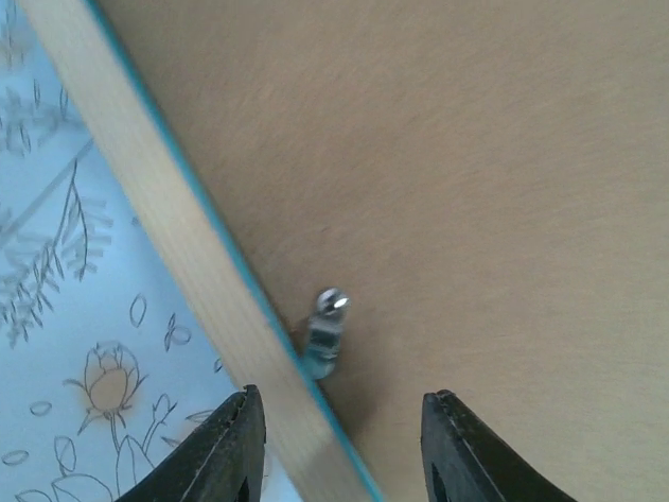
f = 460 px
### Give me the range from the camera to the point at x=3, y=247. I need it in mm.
131 mm

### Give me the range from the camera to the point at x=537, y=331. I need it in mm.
119 mm

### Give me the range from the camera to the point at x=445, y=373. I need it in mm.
120 mm

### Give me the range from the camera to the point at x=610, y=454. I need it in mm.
116 mm

